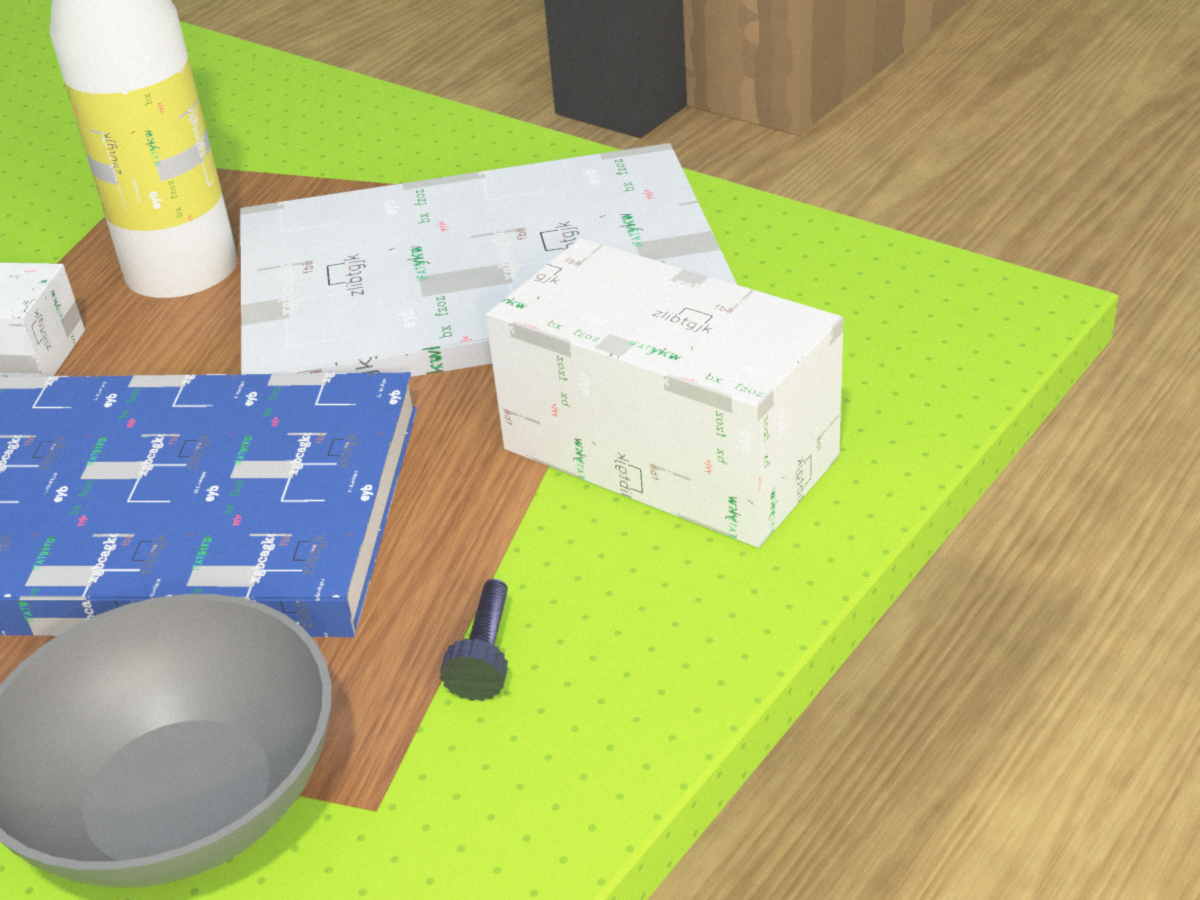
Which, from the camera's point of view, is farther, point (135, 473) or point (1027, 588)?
point (1027, 588)

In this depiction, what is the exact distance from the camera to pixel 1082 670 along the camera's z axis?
61.35 inches

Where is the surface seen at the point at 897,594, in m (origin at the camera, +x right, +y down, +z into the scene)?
(0.122, 0.059, 0.650)

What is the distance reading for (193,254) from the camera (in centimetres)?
81.1

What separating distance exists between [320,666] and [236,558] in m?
0.10

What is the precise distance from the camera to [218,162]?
93.7 centimetres

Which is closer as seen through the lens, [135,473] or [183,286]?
[135,473]

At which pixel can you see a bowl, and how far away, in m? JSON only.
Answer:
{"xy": [159, 739], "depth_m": 0.576}

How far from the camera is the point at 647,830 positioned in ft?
1.75

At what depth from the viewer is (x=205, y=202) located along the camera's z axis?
803 millimetres

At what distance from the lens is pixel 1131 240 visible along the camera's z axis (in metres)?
2.16

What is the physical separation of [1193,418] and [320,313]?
1361 millimetres

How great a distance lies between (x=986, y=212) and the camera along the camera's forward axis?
2.24 meters

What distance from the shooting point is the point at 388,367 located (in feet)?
2.44

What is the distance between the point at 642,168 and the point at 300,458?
0.29m

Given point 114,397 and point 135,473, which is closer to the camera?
point 135,473

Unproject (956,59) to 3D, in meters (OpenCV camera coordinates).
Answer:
(0.591, -0.648, 2.629)

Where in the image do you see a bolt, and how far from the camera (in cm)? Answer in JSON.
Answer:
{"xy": [477, 655], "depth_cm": 57.3}

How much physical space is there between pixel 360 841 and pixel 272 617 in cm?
8.7
